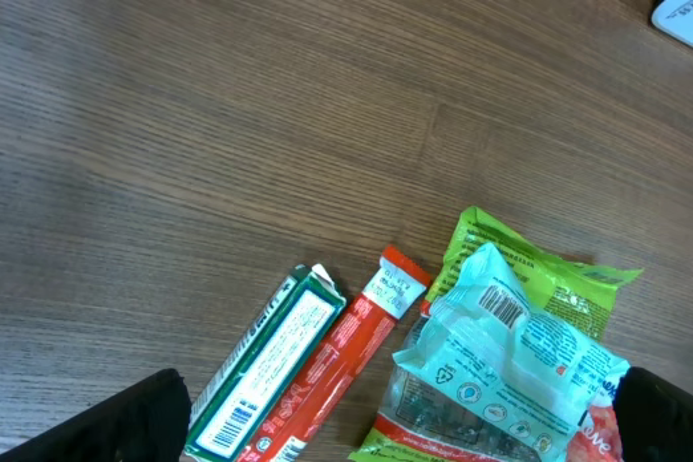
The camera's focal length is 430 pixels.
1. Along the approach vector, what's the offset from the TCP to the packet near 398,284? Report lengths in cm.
13.5 centimeters
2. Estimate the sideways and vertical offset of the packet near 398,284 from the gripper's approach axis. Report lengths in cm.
left: 0.2 centimeters, down: 5.6 centimeters
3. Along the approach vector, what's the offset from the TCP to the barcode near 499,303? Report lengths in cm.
11.8 centimeters
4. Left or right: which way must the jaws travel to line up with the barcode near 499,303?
right
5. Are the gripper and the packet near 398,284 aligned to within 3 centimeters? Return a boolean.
false
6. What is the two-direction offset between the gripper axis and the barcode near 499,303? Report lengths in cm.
right: 5.1 centimeters, down: 5.7 centimeters
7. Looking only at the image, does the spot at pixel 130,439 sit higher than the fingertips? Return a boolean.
false
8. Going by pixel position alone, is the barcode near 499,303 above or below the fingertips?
above
